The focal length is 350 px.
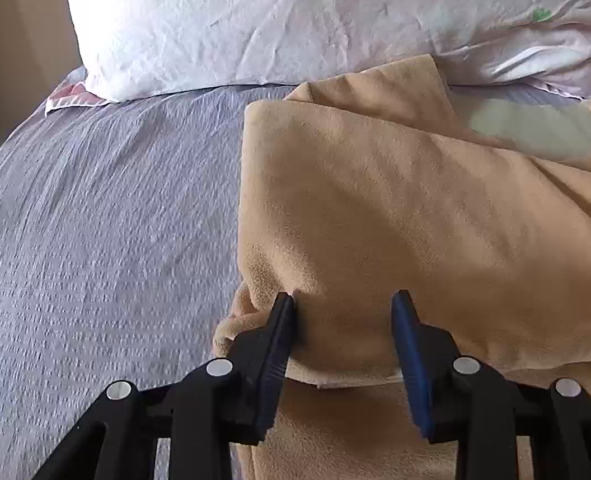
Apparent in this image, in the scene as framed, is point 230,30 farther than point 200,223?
Yes

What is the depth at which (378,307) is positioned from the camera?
0.13m

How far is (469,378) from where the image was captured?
0.228 ft

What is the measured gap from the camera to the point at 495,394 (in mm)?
63

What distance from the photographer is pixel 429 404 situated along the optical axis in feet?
0.23

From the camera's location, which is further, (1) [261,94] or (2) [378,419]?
(1) [261,94]

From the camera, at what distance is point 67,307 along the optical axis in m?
0.15

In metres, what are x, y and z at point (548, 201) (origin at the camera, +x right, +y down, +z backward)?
(0.135, -0.019, -0.150)

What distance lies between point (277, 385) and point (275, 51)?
21.1 centimetres

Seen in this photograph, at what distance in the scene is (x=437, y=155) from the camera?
0.18m

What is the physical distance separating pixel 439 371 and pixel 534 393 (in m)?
0.03

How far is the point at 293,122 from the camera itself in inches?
7.49

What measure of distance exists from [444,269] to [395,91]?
0.414 ft

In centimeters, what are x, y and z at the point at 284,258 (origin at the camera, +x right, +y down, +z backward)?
(-0.5, 0.7, -13.8)

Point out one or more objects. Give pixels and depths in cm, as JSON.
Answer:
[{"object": "tan fleece garment", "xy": [458, 232], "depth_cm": 14.9}, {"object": "lilac bed sheet", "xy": [93, 243], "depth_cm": 17.7}]

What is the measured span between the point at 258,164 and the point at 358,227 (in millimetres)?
60

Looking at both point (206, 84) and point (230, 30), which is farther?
point (206, 84)

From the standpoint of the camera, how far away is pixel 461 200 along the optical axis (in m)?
0.16
